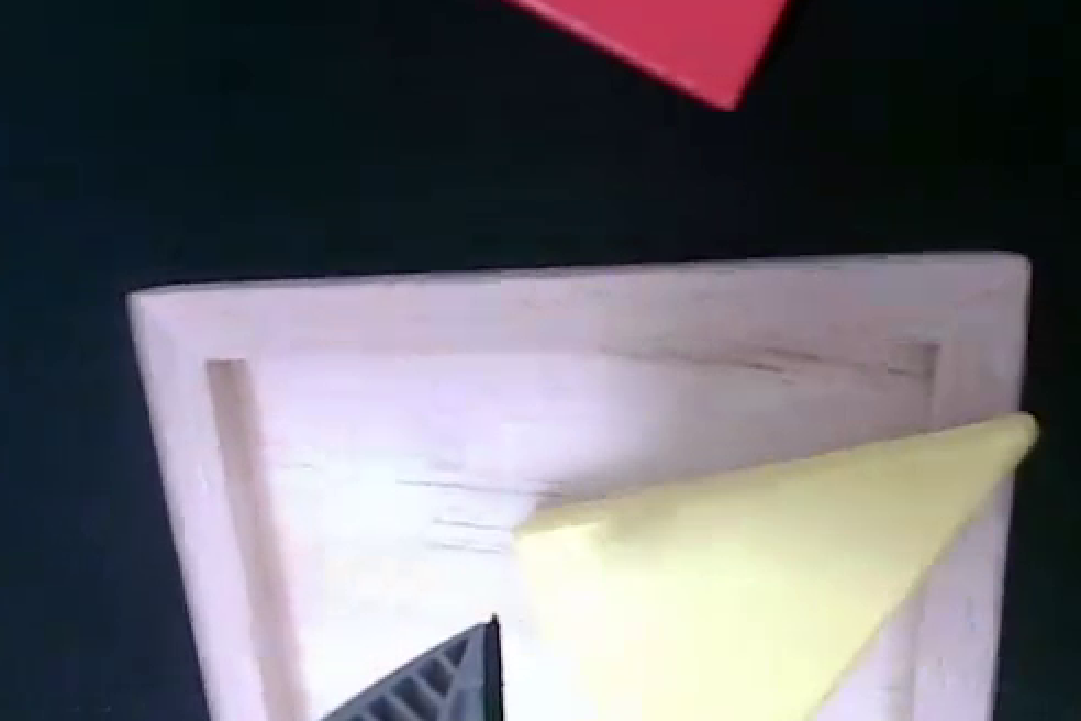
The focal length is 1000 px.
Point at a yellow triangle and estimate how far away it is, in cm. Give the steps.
Location: (745, 627)
Edges: (622, 492), (847, 674)
Size in the image = √((847 − 622)² + (674 − 492)²) = 289 px
Physical size ≈ 3.9 cm
Depth = focal length × physical size / size in the image = 1000 × 3.9 / 289 = 13.5 cm
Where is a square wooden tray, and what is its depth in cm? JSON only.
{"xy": [174, 493], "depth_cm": 16.3}
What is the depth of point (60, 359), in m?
0.161
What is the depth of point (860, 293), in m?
0.125
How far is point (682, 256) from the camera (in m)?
0.133
